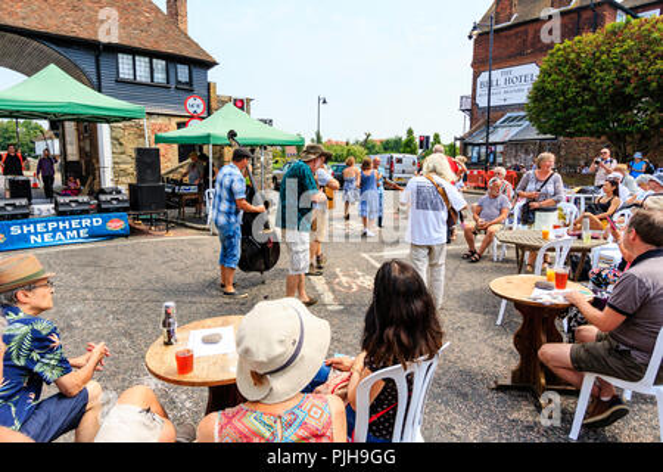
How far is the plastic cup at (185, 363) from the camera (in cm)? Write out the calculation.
Endpoints: (184, 348), (184, 375)
Physical size ~ 14.0 cm
Apparent size = 375 - 348 = 27 px
Focal length ~ 420 px
Distance = focal length * physical size / apparent size = 420 * 14.0 / 27 = 217.8 cm
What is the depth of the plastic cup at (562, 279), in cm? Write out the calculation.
Endpoints: (561, 267), (561, 289)
Physical size ~ 17.8 cm
Apparent size = 289 - 267 = 22 px
Distance = focal length * physical size / apparent size = 420 * 17.8 / 22 = 339.8 cm
